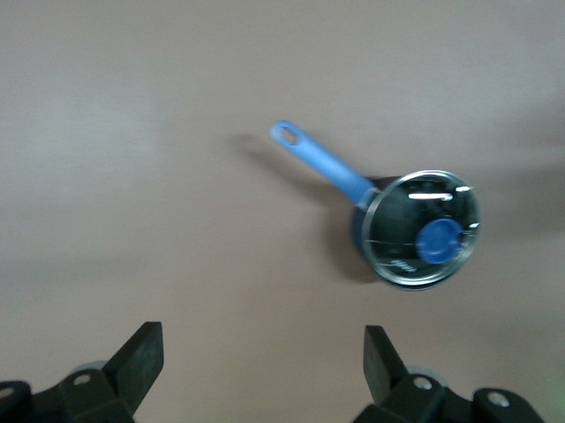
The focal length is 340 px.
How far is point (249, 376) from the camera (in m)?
0.58
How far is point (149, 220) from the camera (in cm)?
52.5
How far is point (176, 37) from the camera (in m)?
0.49
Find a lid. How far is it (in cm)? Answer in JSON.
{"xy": [420, 224], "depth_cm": 47.5}
